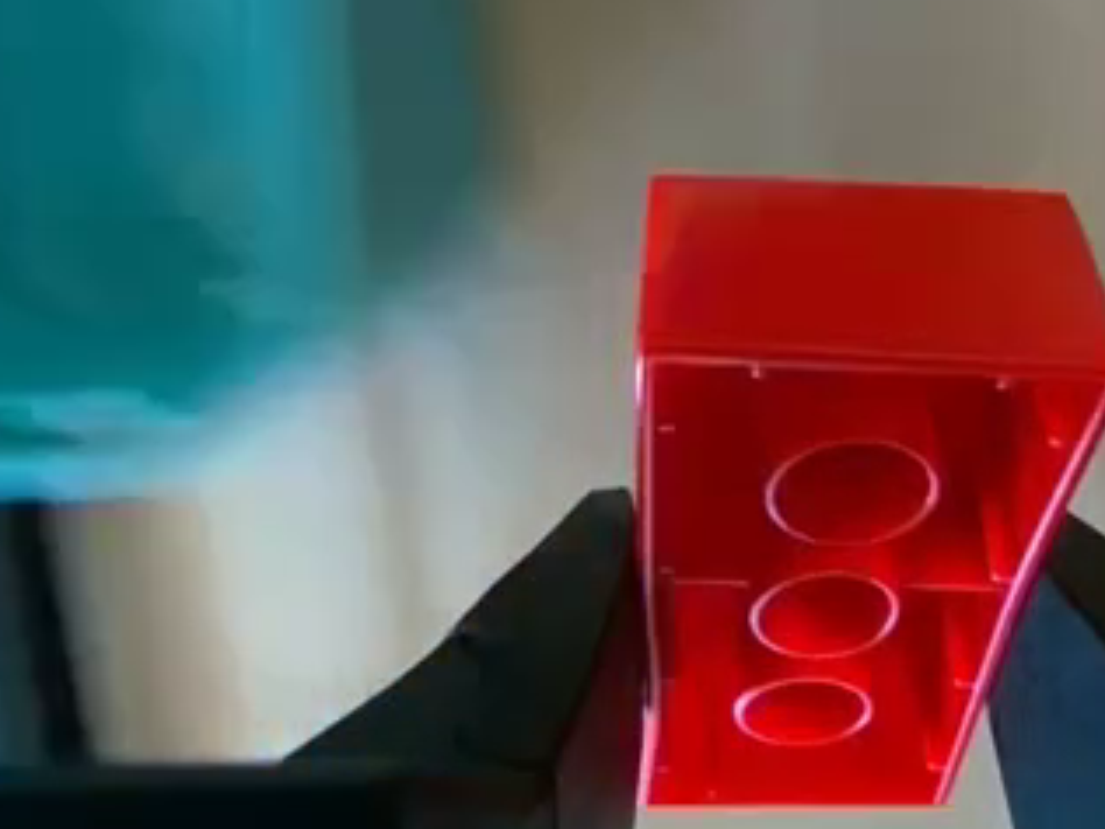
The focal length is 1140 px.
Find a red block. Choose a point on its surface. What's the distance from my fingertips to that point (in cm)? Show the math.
Where the fingertips would meet: pixel (816, 552), depth ≈ 11.0 cm
Red block: pixel (886, 358), depth ≈ 7.0 cm
Forward = object depth − fingertip depth = 7.0 − 11.0 = -4.0 cm
Right of the fingertips ≈ 0.1 cm
Down from the fingertips ≈ -1.9 cm
Distance = √(forward² + right² + down²) = √((-4.0)² + 0.1² + (-1.9)²) = 4.4 cm
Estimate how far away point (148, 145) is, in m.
0.237
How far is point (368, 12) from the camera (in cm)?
21.8
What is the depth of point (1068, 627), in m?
0.079
